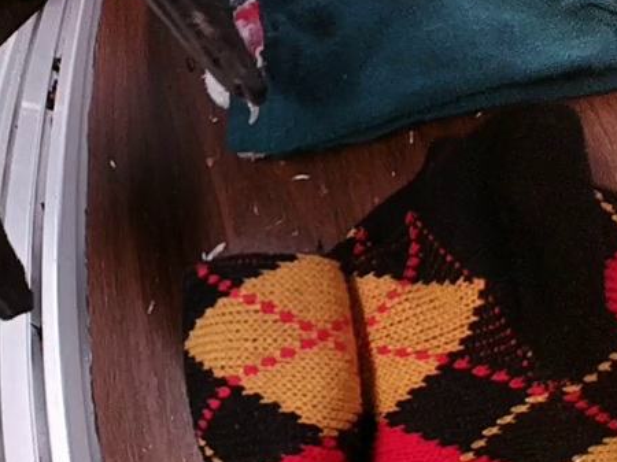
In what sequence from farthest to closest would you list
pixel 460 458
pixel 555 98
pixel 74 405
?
pixel 74 405 > pixel 555 98 > pixel 460 458

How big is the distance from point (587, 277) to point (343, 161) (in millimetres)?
73

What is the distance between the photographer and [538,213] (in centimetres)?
8.3

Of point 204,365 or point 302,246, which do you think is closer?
point 204,365

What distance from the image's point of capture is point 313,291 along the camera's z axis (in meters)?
0.086

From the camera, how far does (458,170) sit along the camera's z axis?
0.317ft

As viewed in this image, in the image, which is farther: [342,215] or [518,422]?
[342,215]

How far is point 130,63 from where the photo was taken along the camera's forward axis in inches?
7.33

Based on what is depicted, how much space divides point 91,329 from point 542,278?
13.3 centimetres

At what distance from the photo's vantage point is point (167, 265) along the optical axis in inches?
5.42

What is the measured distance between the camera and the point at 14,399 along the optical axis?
0.468ft

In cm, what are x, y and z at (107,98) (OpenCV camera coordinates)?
(-8.6, -5.9, 18.3)

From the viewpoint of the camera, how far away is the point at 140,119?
16.9 centimetres

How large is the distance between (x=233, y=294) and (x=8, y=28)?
4.25 inches

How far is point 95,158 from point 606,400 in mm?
183

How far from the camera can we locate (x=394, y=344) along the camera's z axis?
0.086m

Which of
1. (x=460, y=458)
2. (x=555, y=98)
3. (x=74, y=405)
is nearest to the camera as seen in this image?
(x=460, y=458)

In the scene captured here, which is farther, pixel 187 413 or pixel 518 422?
pixel 187 413

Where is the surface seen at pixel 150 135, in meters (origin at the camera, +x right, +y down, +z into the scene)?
(-0.058, -0.036, 0.163)

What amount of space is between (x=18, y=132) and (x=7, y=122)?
0.019 meters

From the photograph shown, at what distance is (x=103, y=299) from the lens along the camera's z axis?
143mm

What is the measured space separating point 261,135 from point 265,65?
22 millimetres

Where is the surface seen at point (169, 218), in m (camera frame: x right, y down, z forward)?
(-0.044, -0.004, 0.144)
